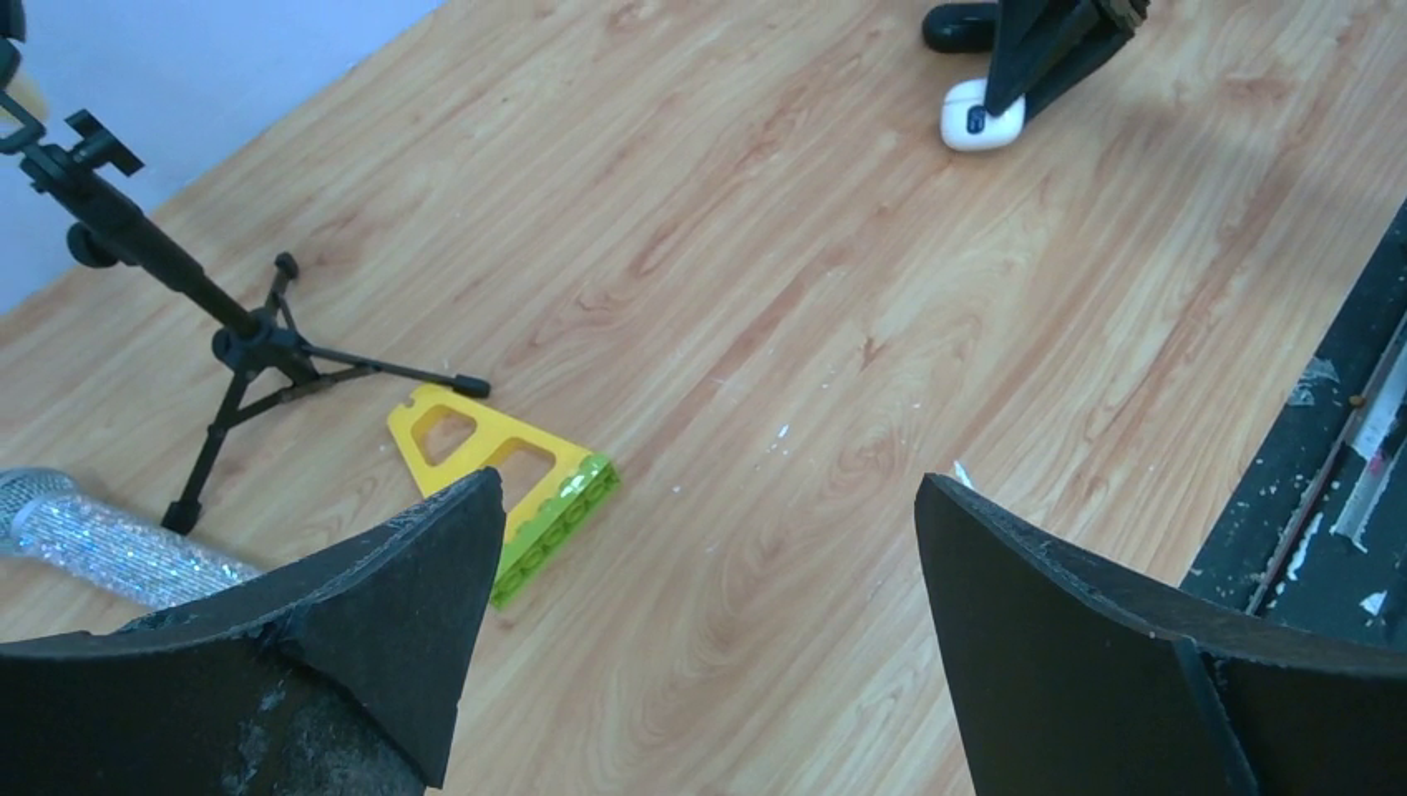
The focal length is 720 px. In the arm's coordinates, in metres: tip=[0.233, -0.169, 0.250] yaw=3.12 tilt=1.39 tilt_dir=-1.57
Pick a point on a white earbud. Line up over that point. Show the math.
White earbud: pixel (979, 131)
Going straight down, the gripper lands at: (765, 667)
Offset right in the image ≈ 0.154 m
Offset up in the image ≈ 0.335 m
Image right, in the arm's axes = (cos(yaw), sin(yaw)) = (cos(3.12), sin(3.12)) = (-1.000, 0.022)
Image up, in the arm's axes = (-sin(yaw), cos(yaw)) = (-0.022, -1.000)
Move = offset right × image right + offset up × image up = 0.154 × (-1.000, 0.022) + 0.335 × (-0.022, -1.000) = (-0.161, -0.332) m
Goal = tip + move = (0.233, -0.169) + (-0.161, -0.332) = (0.072, -0.501) m
Distance to move = √((-0.161)² + (-0.332)²) = 0.369 m
Lined up already (within 0.02 m)? 0.369 ≥ 0.02, so no
